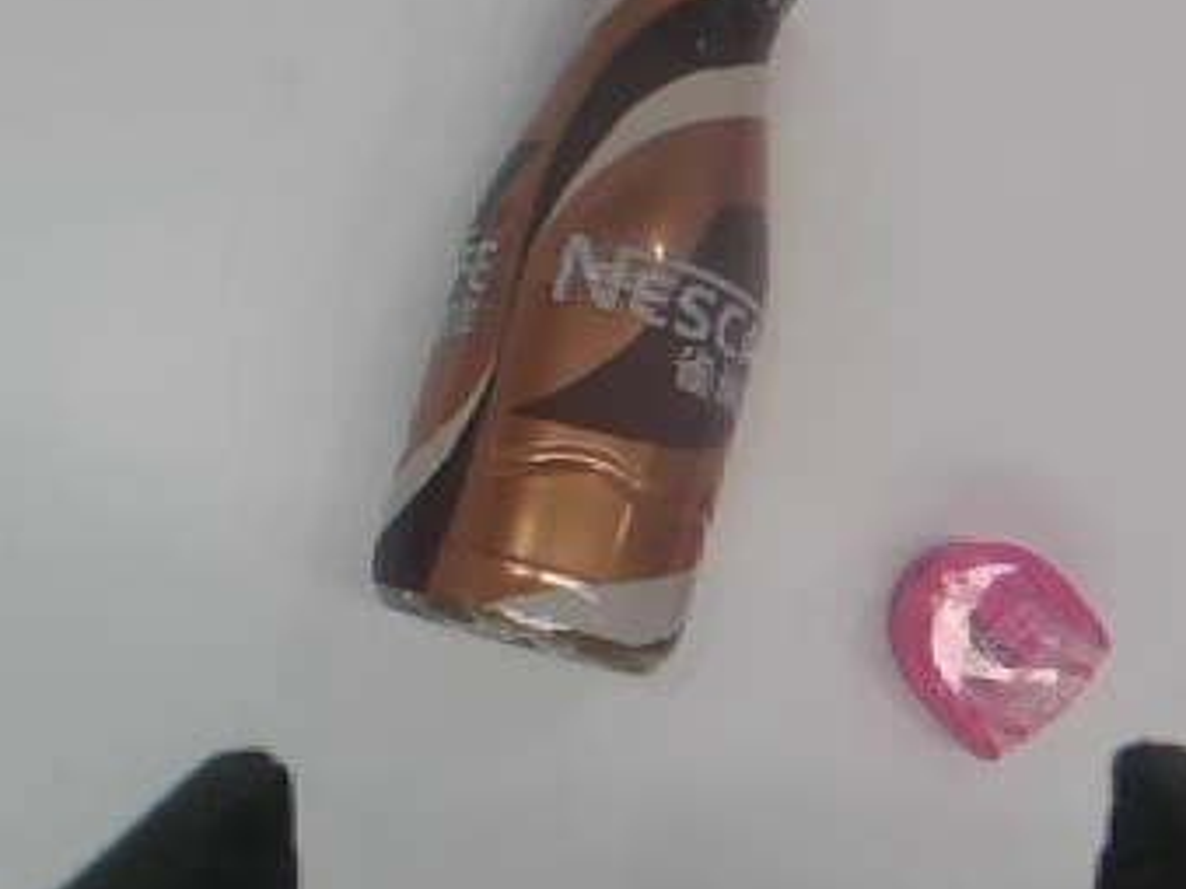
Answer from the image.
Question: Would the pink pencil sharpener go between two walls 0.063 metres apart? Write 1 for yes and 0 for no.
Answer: 1

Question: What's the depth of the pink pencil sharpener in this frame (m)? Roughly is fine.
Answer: Approx. 0.34 metres.

